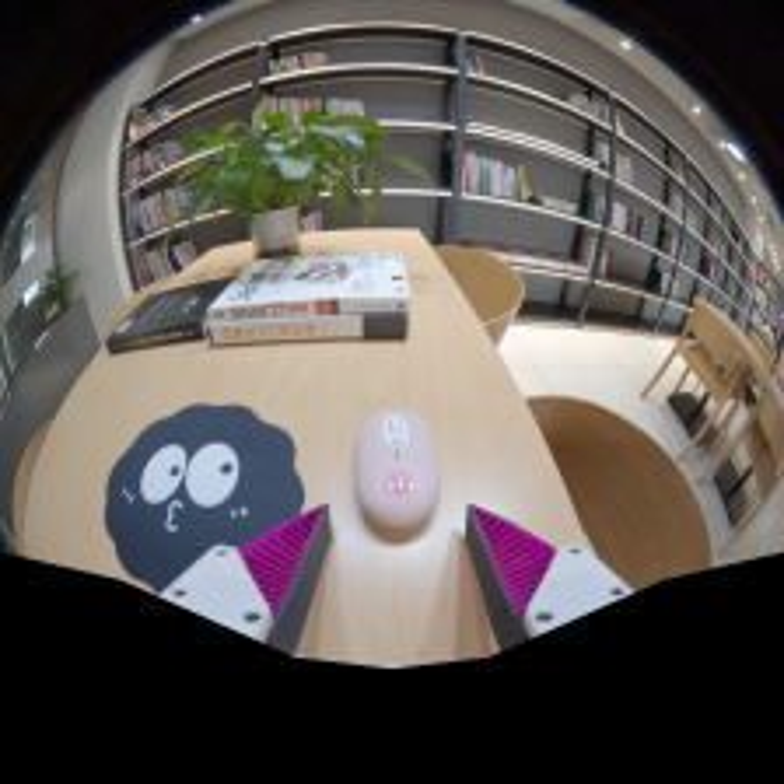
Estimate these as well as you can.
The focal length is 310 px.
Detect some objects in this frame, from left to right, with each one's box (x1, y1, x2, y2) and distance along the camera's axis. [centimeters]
1. black book: [105, 276, 234, 354], 38.2 cm
2. black mouse pad: [105, 406, 304, 592], 20.9 cm
3. white book: [206, 252, 410, 322], 38.4 cm
4. white book: [206, 312, 410, 346], 36.0 cm
5. pink computer mouse: [354, 410, 441, 528], 19.1 cm
6. wooden chair: [434, 245, 525, 343], 69.8 cm

